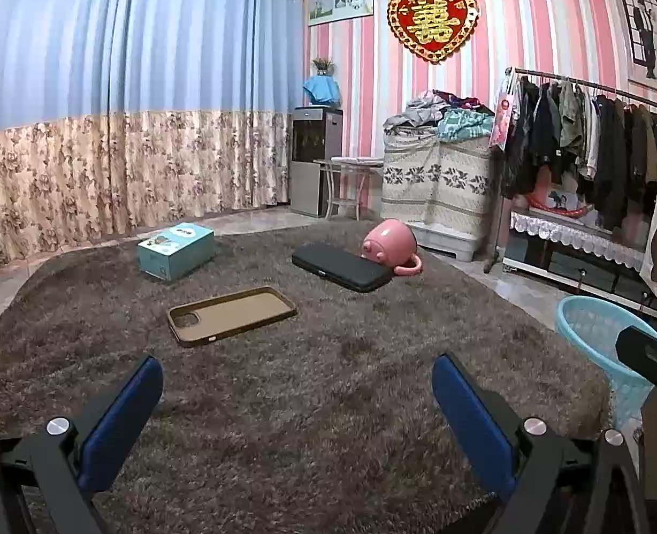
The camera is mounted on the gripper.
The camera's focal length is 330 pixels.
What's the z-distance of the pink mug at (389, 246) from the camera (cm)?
51.9
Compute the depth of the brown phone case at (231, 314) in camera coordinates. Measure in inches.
15.3
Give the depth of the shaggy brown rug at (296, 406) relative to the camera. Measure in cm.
25.6
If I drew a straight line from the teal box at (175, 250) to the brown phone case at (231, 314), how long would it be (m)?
0.143
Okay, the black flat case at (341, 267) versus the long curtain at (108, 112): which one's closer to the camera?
black flat case
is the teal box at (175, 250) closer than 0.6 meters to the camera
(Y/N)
Y
